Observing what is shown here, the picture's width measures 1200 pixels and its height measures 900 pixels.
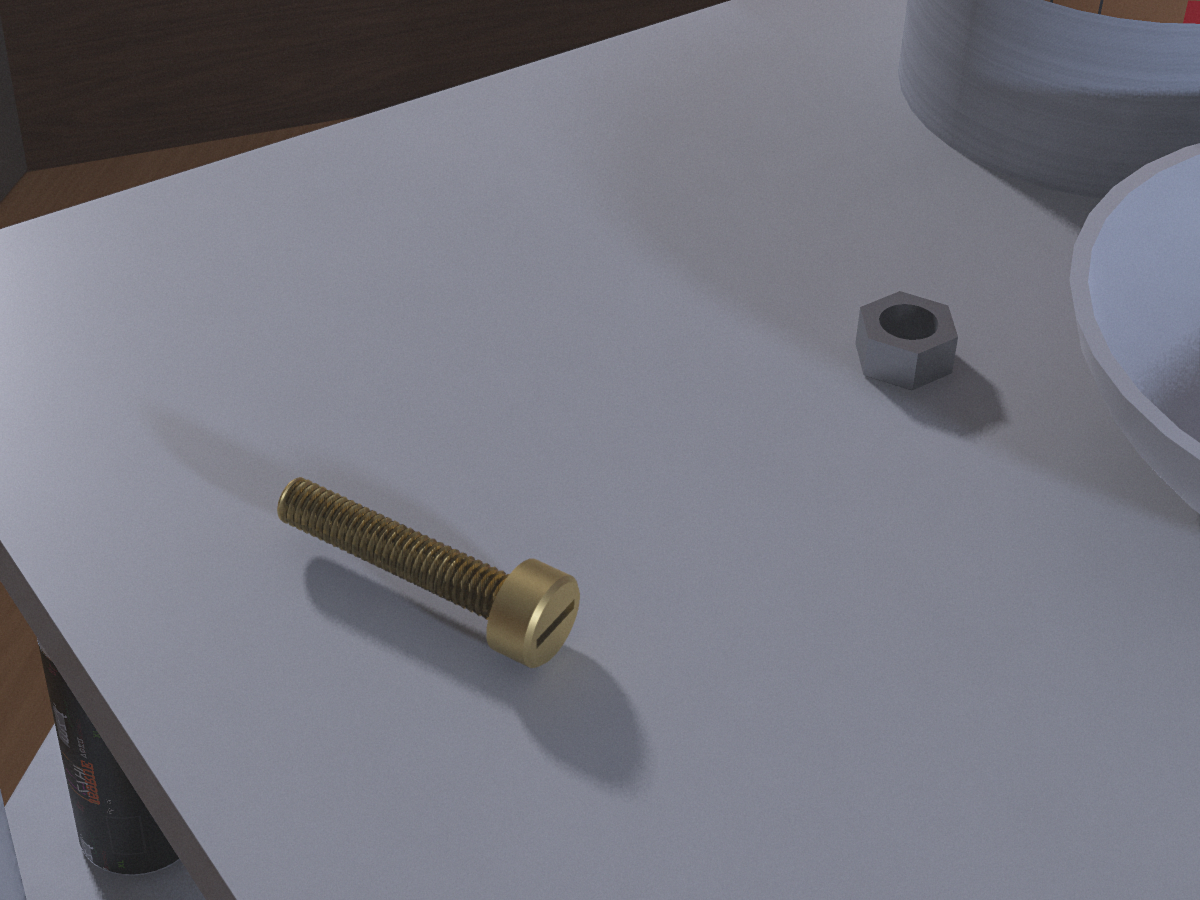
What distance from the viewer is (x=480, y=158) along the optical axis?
0.431 meters

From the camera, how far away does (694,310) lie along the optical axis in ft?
1.292

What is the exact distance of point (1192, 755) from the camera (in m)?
0.314

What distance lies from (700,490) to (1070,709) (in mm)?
72

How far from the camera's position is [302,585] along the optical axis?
1.102 ft

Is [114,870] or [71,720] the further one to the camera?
[114,870]

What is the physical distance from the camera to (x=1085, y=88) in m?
0.412

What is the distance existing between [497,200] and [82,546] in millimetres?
119

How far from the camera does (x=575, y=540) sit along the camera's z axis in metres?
0.346

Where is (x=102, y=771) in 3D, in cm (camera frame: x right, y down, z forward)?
(-20.3, 13.1, 87.1)

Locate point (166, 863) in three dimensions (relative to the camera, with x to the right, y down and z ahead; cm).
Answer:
(-18.7, 17.8, 91.6)

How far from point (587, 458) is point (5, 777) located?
1.862 meters

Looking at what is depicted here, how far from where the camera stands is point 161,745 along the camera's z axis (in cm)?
31.0

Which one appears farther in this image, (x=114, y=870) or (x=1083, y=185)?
(x=114, y=870)

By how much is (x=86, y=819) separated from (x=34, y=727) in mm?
1307

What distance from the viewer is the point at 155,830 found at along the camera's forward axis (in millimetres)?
900

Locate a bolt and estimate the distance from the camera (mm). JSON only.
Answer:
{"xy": [508, 603], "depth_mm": 315}

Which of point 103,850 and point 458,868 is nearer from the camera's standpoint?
point 458,868
